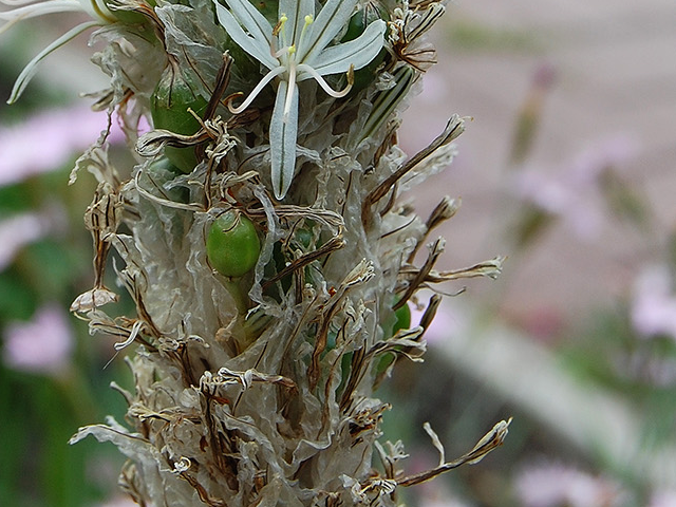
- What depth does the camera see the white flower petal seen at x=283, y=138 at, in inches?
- 9.6 in
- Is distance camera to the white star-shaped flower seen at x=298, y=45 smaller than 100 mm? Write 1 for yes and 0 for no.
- 0
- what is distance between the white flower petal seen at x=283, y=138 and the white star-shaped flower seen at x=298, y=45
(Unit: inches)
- 0.4 in
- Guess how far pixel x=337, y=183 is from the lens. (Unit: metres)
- 0.251 m
